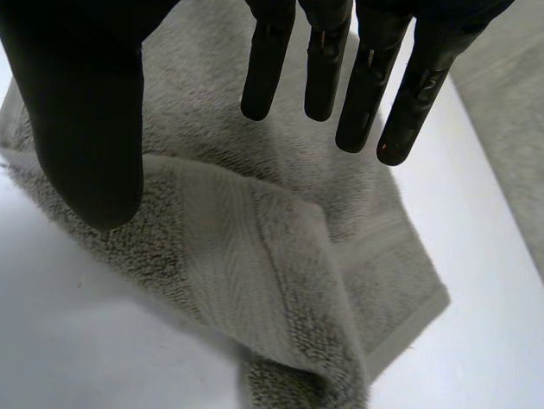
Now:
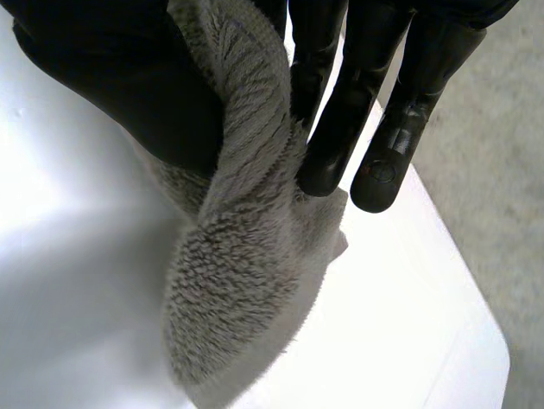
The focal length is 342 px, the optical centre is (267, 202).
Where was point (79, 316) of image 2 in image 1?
[135, 380]
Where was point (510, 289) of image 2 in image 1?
out of view
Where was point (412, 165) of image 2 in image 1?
[514, 223]
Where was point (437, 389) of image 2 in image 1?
out of view
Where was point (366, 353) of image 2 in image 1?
out of view
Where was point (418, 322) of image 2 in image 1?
out of view
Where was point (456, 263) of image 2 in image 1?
out of view
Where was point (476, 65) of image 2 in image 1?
out of view
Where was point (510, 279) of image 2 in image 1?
out of view
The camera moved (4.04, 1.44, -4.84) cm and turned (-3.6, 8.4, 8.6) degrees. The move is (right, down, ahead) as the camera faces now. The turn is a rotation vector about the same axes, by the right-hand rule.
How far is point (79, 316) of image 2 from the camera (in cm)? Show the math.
Same point in image 1: (135, 380)
Lens distortion: small
Without the rotation = (135, 380) rotated by (3.6, -8.4, -8.6) degrees = (108, 386)
Parallax in y = 386 − 316 = 70 px
Pixels from centre = 386 − 202 = 184 px
Depth = (focal length × move down − pixels from centre × move ahead) / parallax = (342 × 1.44 − 184 × (-4.84)) / 70 = (492.48 − (-890.56)) / 70 = 1383.04 / 70 = 19.8 cm
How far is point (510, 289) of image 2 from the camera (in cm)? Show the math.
Same point in image 1: out of view, so can't triangulate
Depth by eye ≈ 60.3 cm
